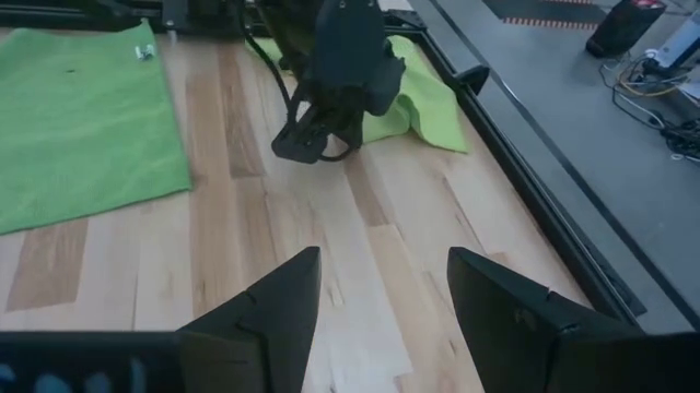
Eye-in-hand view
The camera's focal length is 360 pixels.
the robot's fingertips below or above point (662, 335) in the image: above
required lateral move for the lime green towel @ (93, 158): left
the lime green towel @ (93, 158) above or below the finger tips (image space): above
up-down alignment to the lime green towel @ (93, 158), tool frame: down by 35 mm
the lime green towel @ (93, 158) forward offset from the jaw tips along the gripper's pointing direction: 261 mm
